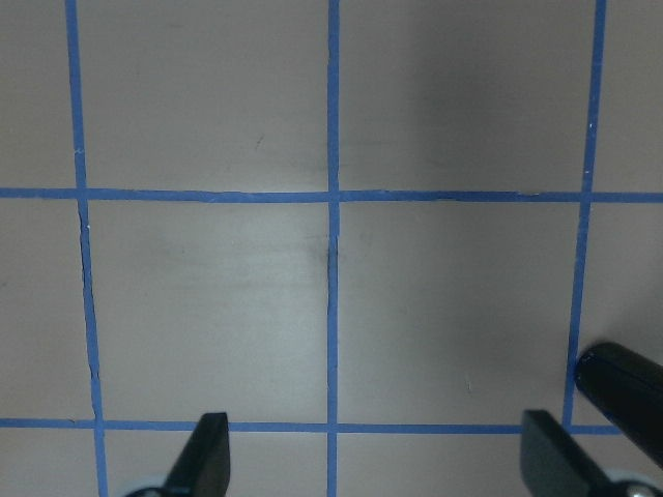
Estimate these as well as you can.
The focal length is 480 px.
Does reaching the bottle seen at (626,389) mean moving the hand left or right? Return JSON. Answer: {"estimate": "right"}
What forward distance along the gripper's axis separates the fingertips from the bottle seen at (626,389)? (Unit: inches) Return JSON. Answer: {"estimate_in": 9.5}
